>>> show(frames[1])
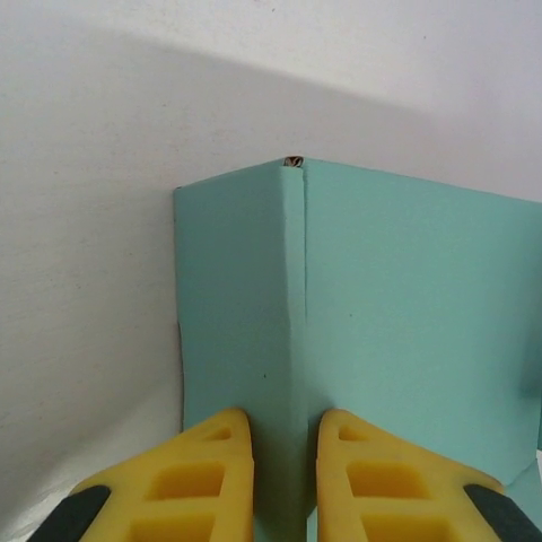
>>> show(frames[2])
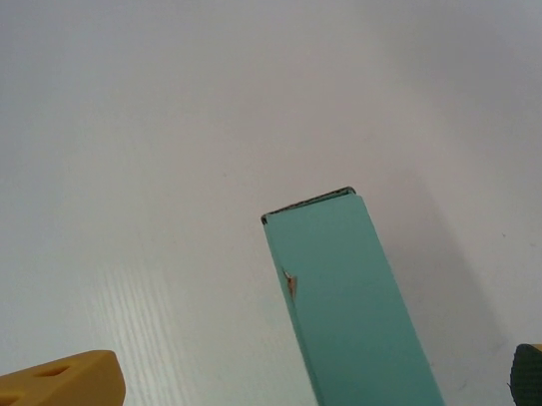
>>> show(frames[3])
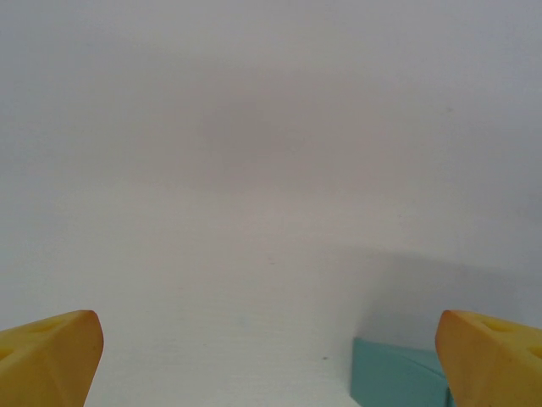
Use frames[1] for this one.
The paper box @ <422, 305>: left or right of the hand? I'd say right.
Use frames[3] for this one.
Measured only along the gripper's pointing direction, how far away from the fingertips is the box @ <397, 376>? The box @ <397, 376>: 2.3 inches.
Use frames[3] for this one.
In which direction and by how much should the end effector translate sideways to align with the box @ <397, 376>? Roughly 2.8 inches right.
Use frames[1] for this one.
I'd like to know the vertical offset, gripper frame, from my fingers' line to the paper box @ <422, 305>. It's 0.6 inches up.
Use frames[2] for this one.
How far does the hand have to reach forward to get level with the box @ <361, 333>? The box @ <361, 333>: 1.3 inches.
